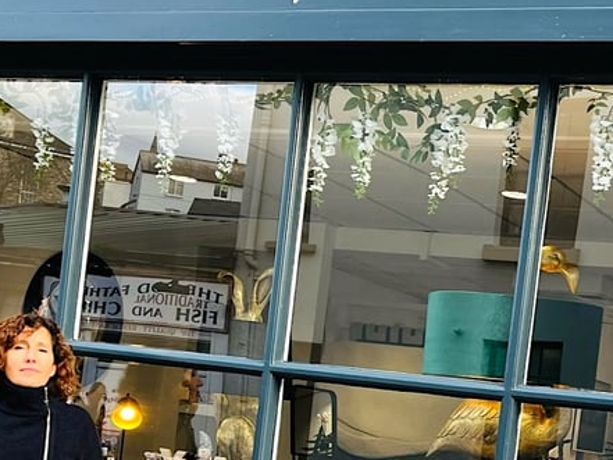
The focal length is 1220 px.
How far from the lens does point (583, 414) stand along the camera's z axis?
3.95m

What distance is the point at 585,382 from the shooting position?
395 cm

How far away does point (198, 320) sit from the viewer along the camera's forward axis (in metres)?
4.53

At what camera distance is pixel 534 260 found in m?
3.89

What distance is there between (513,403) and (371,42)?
4.02 ft

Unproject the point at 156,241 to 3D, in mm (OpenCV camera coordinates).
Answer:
(-575, 42, 4645)

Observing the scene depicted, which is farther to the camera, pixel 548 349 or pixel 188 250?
pixel 188 250

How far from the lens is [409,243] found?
14.3 feet

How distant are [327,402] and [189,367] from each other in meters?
0.51

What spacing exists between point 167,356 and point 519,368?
4.13 feet

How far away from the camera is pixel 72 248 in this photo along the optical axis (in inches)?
174

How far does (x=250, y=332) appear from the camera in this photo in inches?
170

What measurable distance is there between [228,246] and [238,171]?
289 mm

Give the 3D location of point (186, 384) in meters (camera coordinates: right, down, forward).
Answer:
(-0.43, 0.56, 4.40)

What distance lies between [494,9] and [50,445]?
6.17 ft

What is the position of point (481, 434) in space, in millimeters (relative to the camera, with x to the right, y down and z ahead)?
(591, 691, 4131)

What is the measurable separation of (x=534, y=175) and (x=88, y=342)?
1.69 m

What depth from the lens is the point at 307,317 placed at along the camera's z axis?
4.23 m

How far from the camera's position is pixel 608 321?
412cm
